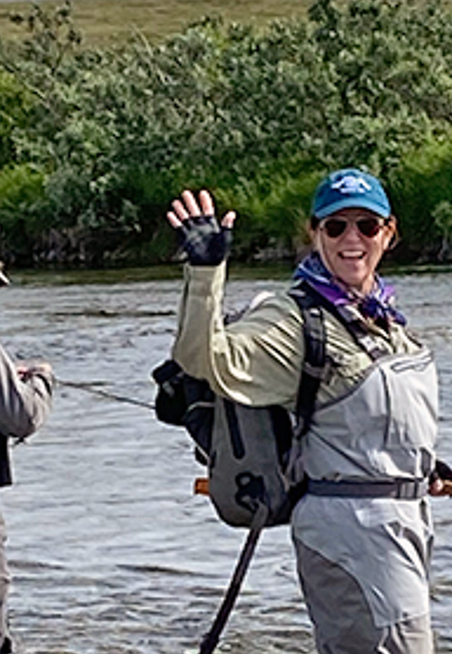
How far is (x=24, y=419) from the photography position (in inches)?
299

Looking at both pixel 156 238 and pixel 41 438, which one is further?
pixel 156 238

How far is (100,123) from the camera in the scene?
171 feet

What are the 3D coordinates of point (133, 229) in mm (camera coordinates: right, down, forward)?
(-1896, -1989, 47797)

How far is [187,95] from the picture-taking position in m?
52.1

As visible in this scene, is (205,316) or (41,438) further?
(41,438)

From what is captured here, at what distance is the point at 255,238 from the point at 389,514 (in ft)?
127

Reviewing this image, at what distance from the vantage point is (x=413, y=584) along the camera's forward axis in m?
6.55

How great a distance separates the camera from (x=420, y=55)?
4800 centimetres

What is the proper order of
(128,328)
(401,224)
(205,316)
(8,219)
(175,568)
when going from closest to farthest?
(205,316)
(175,568)
(128,328)
(401,224)
(8,219)

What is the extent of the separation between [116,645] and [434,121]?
3621cm

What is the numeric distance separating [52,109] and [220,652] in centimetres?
4716

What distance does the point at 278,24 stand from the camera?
168 feet

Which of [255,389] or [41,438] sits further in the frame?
[41,438]

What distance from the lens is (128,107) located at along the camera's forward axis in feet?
169

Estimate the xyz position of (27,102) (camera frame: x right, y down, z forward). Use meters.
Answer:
(-4.93, -5.57, 58.16)

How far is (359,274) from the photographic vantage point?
6595mm

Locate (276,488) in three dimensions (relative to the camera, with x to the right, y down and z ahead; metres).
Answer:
(0.14, 0.45, 6.56)

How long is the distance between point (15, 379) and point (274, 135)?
40.6m

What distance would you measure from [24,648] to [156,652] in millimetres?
660

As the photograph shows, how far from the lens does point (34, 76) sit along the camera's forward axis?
61.8m

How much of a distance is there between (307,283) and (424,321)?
23405 mm

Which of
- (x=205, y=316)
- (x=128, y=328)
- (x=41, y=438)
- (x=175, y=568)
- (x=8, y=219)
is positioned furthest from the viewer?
(x=8, y=219)
